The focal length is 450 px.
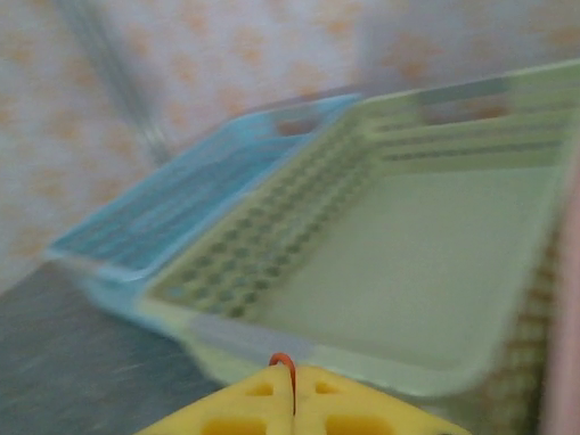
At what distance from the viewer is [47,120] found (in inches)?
26.93

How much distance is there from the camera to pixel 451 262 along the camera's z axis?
0.307 meters

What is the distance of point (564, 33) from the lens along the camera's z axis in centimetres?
37.1

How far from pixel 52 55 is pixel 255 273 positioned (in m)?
0.569

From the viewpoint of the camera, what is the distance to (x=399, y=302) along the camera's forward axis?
0.294 meters

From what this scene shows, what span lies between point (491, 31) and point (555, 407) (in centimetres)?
37.5

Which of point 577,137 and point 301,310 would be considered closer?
point 577,137

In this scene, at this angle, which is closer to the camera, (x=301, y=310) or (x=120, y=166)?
(x=301, y=310)

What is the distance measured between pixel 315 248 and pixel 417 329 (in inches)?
5.32

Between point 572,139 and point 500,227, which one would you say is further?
point 500,227

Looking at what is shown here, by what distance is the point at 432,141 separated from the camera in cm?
40.8

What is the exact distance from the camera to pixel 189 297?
0.969 feet

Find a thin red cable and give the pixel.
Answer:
[284,360]

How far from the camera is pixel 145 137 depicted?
788mm

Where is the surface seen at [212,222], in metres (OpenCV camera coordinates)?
(-0.055, 0.004, 0.316)

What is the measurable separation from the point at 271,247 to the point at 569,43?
0.306 m

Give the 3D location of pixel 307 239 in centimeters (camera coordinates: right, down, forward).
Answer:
(1.5, 1.9, 37.9)

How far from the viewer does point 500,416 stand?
164 millimetres
